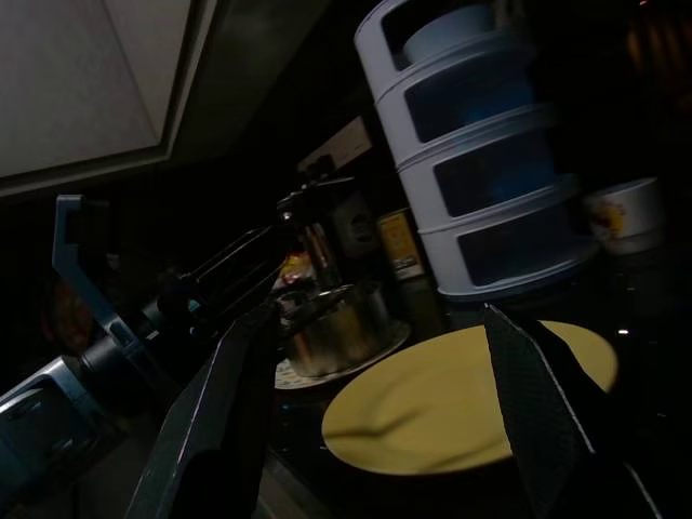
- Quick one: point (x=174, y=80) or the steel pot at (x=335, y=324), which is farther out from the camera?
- Point (x=174, y=80)
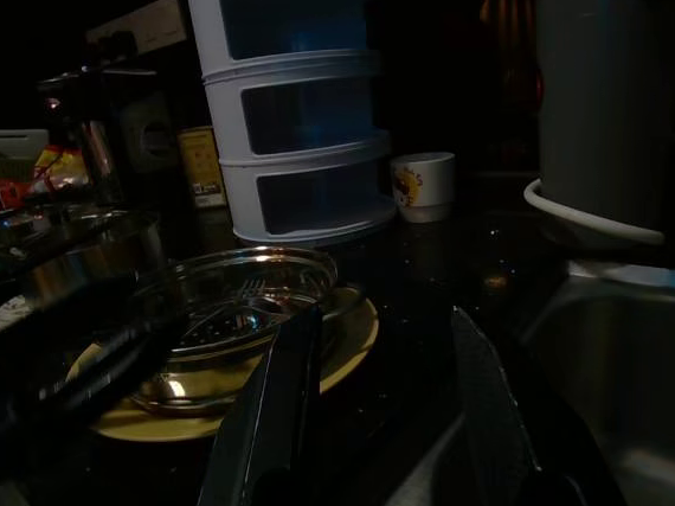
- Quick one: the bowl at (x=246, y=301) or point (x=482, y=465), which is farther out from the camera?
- The bowl at (x=246, y=301)
